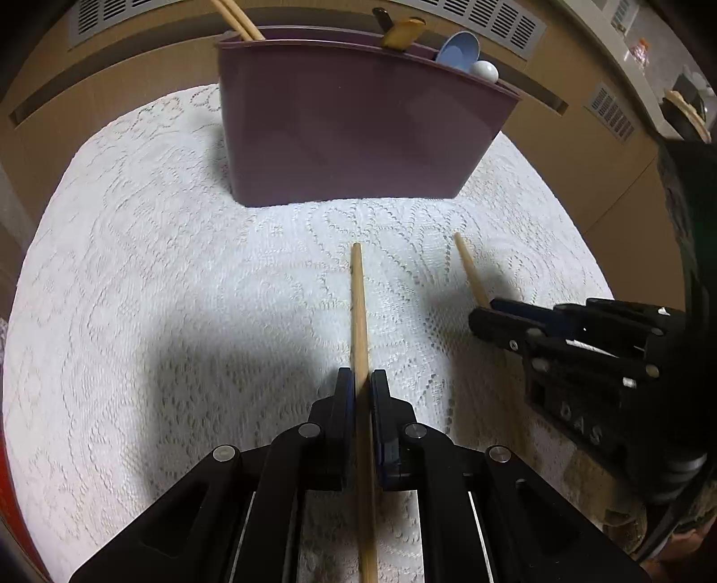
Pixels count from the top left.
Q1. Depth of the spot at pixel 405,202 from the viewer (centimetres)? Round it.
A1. 20 cm.

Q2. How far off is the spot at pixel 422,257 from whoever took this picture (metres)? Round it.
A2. 0.18 m.

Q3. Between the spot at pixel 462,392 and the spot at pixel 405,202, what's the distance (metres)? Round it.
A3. 0.14 m.

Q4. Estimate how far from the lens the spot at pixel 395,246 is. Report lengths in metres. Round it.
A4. 0.18 m.

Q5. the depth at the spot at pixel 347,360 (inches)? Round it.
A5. 5 in.

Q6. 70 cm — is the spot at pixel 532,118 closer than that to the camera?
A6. Yes.

